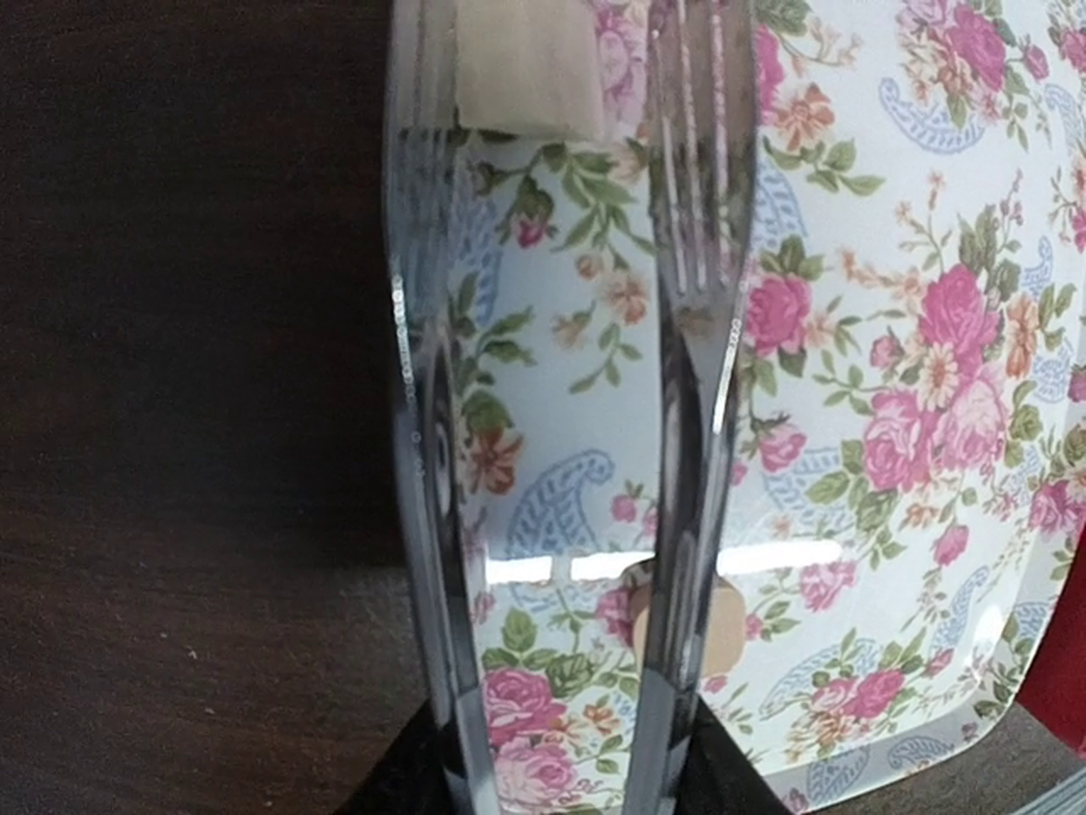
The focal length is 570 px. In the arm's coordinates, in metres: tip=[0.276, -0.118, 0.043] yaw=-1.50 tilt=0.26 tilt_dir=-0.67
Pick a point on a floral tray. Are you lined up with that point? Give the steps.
Floral tray: pixel (906, 508)
Where the gripper would land: (536, 619)
Error right in the image ≈ 0.102 m
Error up in the image ≈ 0.019 m
Image right, in the arm's axes = (cos(yaw), sin(yaw)) = (cos(-1.50), sin(-1.50)) = (0.071, -0.997)
Image up, in the arm's axes = (-sin(yaw), cos(yaw)) = (0.997, 0.071)
Move = error right · image right + error up · image up = 0.102 · (0.071, -0.997) + 0.019 · (0.997, 0.071) = (0.026, -0.100) m
Goal = tip + move = (0.276, -0.118) + (0.026, -0.100) = (0.302, -0.218) m
Distance to move = √(0.026² + (-0.100)²) = 0.103 m
Lined up (within 0.02 m)? 0.103 ≥ 0.02, so no
